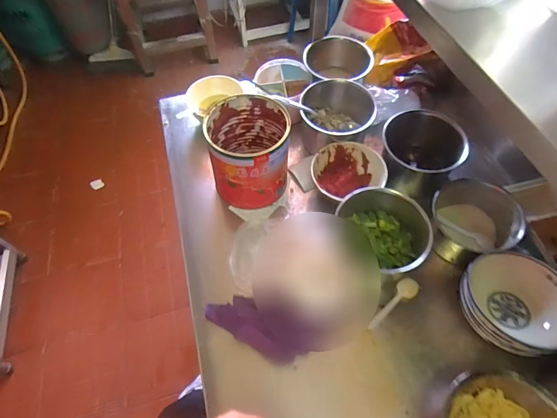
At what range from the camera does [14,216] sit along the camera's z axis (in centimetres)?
160.4

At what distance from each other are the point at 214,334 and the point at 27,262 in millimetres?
1253

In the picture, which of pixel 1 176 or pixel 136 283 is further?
pixel 1 176

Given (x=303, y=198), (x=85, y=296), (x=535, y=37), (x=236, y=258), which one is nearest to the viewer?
(x=535, y=37)

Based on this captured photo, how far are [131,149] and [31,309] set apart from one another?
0.87m

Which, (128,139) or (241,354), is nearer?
(241,354)

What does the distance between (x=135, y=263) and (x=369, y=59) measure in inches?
46.26

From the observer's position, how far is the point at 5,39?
1.68 meters

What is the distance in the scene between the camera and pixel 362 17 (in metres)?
1.69

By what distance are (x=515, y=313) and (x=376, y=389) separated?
0.817ft

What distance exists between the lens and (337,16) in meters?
1.78

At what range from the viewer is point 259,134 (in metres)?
0.75

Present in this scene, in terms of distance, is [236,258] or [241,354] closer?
[241,354]

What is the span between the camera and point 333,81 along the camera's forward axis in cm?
72.9

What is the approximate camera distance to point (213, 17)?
2094 millimetres

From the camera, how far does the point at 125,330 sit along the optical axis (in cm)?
134.0

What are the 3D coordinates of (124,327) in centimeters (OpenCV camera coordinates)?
(-58.8, 45.3, 134.4)

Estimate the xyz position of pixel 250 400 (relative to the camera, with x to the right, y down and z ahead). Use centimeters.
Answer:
(-4.4, 30.1, 55.4)

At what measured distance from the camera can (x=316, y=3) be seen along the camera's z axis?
2.517 ft

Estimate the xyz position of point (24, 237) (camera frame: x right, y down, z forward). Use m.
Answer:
(-1.062, 0.118, 1.472)

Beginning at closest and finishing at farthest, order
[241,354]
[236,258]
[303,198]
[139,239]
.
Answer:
[241,354]
[236,258]
[303,198]
[139,239]

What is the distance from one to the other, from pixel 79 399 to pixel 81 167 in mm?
1010

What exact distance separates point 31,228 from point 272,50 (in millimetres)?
1572
